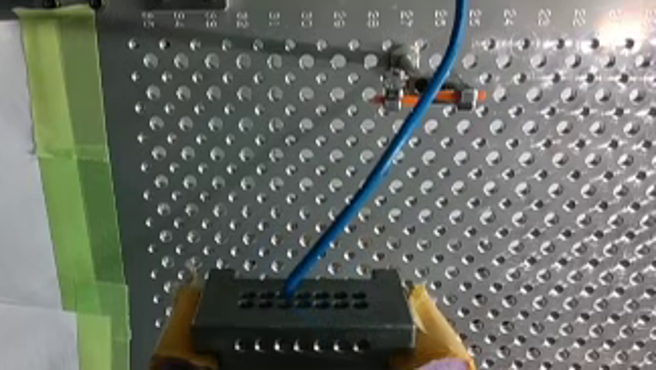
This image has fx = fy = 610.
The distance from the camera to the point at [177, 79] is 392 millimetres.
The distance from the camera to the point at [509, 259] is 416 millimetres.
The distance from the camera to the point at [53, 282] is 438 millimetres.
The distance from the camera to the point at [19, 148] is 411 millimetres.
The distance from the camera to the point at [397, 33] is 379 millimetres.
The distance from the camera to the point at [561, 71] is 381 millimetres.
